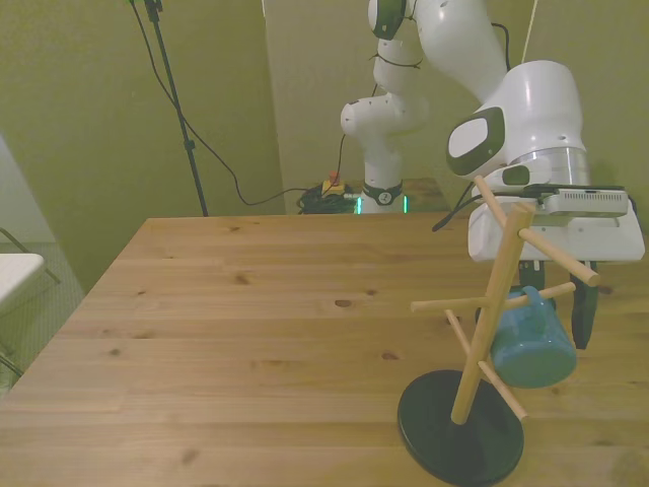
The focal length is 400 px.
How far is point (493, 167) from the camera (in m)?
0.54
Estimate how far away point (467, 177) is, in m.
0.57
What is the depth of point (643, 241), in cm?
45.9
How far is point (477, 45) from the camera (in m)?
0.62
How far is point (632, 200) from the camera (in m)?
0.48
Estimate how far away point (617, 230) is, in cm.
46.1
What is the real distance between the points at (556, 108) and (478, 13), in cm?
24.7
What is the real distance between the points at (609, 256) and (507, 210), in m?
0.12
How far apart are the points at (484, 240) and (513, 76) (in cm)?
22.4
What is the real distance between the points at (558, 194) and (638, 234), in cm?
10.7
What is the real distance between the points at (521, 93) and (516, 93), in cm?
0.8
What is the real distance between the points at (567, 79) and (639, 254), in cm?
21.9
